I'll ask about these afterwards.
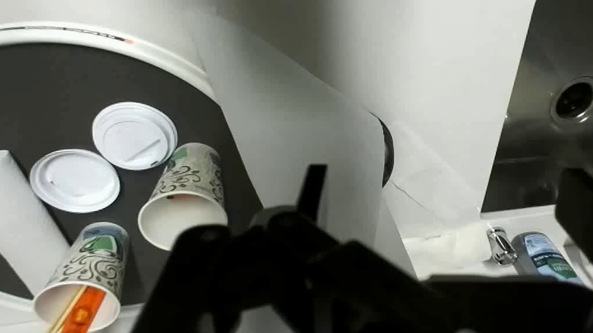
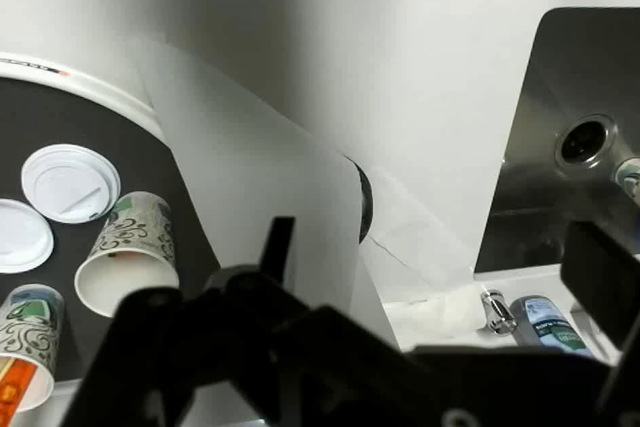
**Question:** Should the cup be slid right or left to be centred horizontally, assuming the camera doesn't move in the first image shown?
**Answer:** right

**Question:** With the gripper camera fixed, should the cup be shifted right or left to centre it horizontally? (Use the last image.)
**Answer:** right

